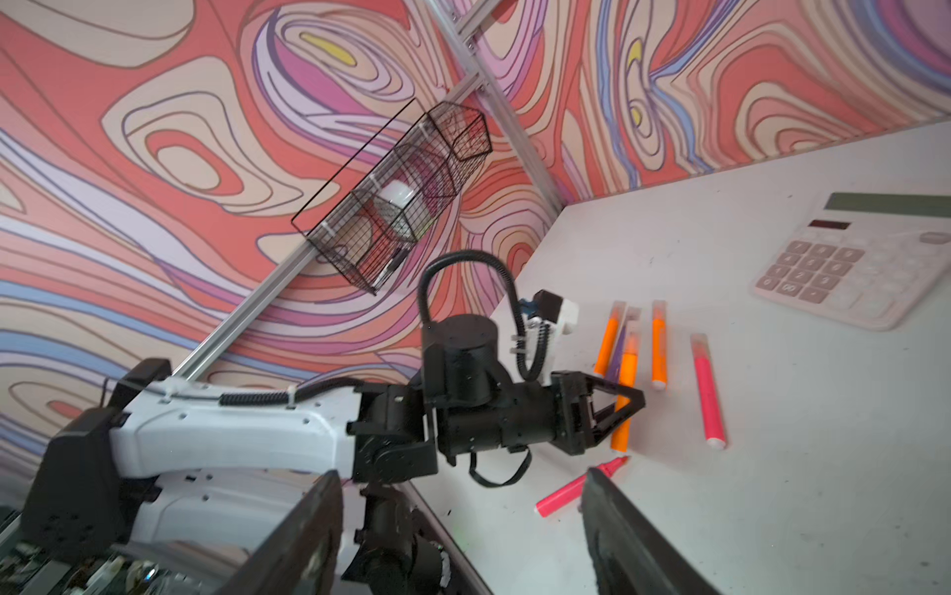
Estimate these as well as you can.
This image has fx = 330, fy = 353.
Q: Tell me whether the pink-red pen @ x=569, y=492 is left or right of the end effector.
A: right
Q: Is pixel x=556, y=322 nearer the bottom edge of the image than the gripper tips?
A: nope
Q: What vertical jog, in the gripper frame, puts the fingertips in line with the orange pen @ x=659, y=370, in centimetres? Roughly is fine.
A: down: 17 cm
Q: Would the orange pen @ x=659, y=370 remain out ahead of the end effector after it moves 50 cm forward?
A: nope
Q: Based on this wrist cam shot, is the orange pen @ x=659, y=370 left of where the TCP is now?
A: nope
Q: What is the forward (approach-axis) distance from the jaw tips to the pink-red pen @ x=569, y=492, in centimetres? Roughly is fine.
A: roughly 18 cm
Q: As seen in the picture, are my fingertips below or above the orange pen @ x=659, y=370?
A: below
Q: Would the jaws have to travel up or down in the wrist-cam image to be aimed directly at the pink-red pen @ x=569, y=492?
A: down
